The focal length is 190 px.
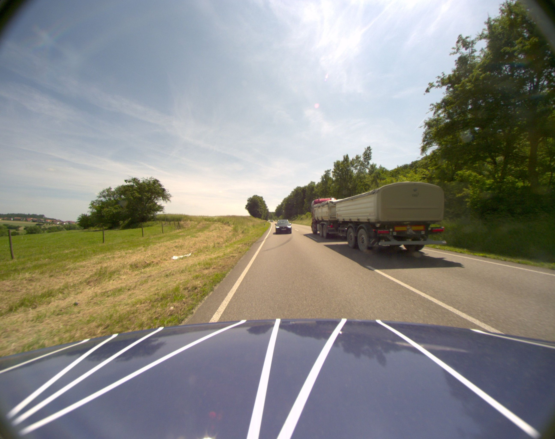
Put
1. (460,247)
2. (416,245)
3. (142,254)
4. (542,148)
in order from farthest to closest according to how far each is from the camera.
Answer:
(542,148)
(142,254)
(460,247)
(416,245)

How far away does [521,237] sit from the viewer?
8587 millimetres

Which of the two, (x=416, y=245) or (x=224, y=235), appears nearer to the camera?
(x=416, y=245)

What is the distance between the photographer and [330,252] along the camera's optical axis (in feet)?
30.8

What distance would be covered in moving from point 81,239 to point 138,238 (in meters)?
8.54

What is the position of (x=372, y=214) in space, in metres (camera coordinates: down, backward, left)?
(-0.26, -7.19, -3.45)

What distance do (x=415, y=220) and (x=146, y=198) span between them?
43988 mm

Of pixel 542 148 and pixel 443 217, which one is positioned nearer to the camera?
pixel 443 217

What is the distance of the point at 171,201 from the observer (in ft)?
158

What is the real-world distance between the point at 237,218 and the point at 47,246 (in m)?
25.4

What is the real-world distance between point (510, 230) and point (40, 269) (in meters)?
20.5

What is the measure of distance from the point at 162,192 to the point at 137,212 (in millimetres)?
6929

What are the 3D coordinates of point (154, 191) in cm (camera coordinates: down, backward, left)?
(-606, -3923, 2494)

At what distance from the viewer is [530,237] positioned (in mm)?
8352

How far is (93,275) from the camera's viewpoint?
762 cm

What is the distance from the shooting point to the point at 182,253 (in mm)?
11899

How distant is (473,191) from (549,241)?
6649 millimetres

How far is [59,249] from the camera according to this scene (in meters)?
13.9

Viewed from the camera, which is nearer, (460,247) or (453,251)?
(460,247)

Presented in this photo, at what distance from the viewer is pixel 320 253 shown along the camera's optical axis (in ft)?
30.1

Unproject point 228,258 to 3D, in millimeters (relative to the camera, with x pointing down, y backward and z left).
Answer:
(1536, -8075, 2064)

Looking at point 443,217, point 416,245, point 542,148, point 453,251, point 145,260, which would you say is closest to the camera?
point 443,217

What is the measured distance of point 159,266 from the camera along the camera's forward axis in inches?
364
